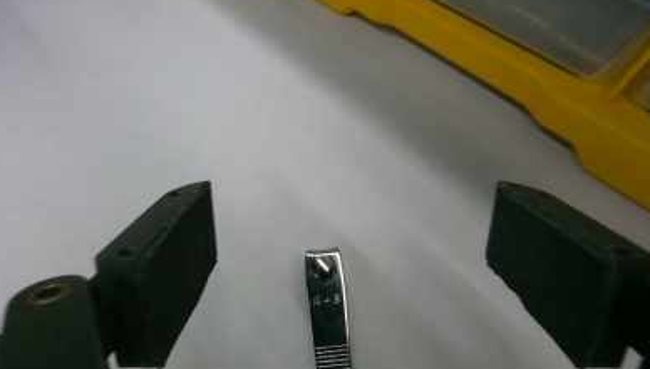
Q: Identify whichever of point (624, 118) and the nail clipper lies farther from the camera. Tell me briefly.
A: The farther one is point (624, 118).
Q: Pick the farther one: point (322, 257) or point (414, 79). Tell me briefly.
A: Point (414, 79) is farther.
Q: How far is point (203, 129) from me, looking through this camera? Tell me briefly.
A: Roughly 160mm from the viewpoint.
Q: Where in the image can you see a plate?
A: This photo doesn't show any plate.
